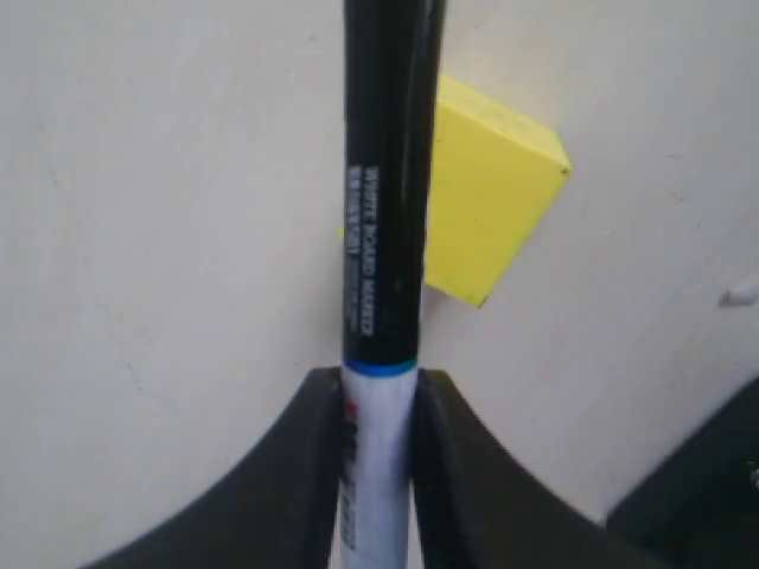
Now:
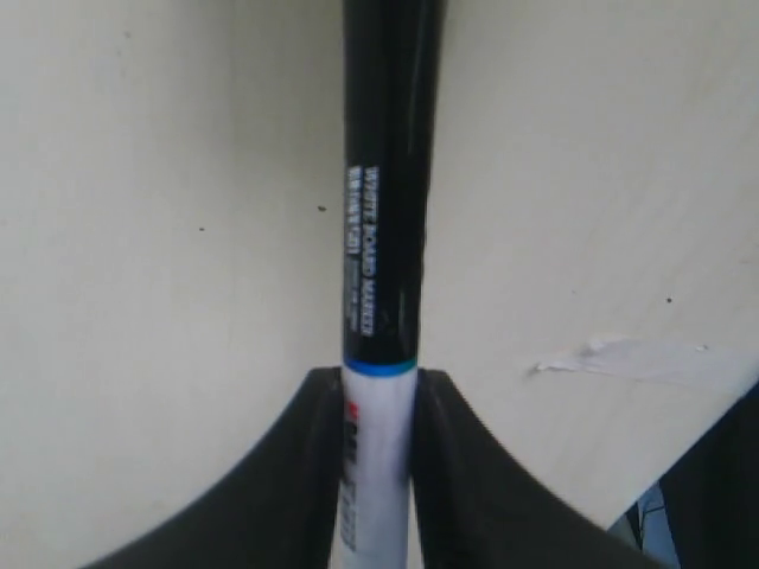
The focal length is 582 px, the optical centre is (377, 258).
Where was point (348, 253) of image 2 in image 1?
moved
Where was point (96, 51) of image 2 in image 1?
[289, 278]
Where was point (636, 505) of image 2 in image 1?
out of view
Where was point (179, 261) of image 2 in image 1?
[282, 377]
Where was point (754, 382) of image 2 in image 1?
hidden
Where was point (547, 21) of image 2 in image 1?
[487, 323]
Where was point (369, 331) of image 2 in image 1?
moved
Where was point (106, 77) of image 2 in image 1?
[288, 288]
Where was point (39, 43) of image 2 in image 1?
[267, 268]
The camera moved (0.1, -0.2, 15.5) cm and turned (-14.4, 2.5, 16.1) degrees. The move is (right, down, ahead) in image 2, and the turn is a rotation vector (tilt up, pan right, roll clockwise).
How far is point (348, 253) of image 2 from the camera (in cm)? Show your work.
In image 1: it moved, so can't triangulate
Depth ≈ 9.8 cm
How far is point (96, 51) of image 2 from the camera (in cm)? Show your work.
In image 1: (289, 278)
Lens distortion: small
Without the rotation = (289, 278) rotated by (14.4, -2.5, -16.1) degrees = (250, 160)
Disparity in x = 250 − 96 = 154 px
Pixels from centre = 250 − 377 = -127 px
Depth = (focal length × move right − pixels from centre × move ahead) ÷ disparity = (582 × 0.1 − (-127) × 15.5) ÷ 154 = (58.2 − (-1968.5)) ÷ 154 = 2026.7 ÷ 154 = 13.2 cm
